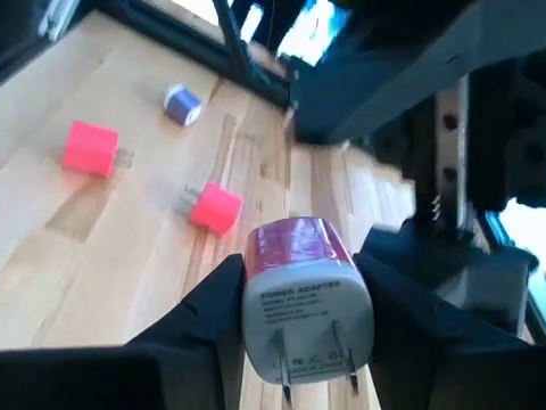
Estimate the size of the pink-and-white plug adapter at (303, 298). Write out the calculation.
Actual size ~ 4.1 cm
Endpoints: (291, 219), (316, 380)
Size in pixels = sqrt((316 - 291)**2 + (380 - 219)**2) = 163 px
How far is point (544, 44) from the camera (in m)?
0.096
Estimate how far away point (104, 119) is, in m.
0.389
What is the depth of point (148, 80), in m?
0.470
